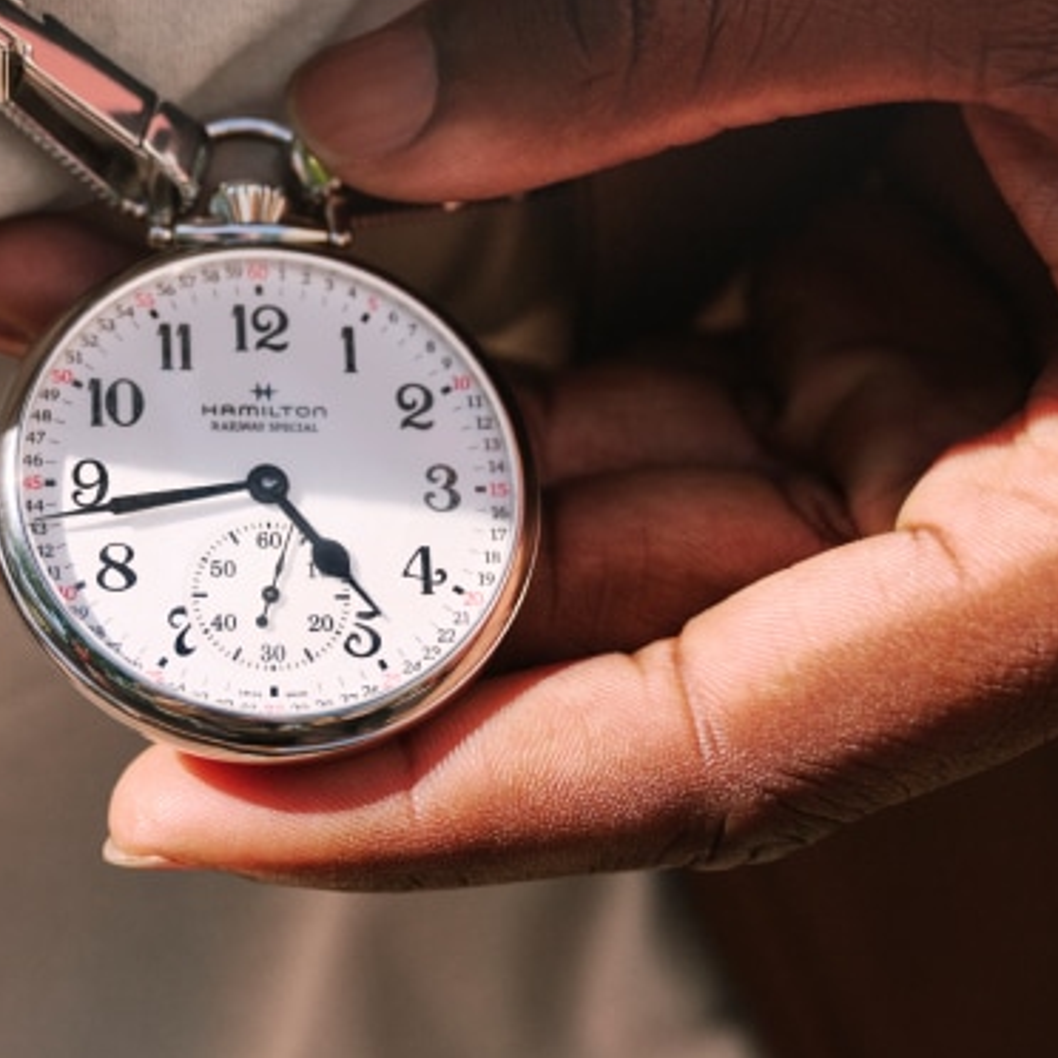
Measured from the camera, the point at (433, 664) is 26.7 centimetres away.
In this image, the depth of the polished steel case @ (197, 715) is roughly 26.2 centimetres.
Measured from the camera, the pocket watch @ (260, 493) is 27.3 centimetres away.
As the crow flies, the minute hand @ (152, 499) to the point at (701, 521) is 5.4 centimetres.
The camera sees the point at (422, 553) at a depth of 27.3 centimetres.
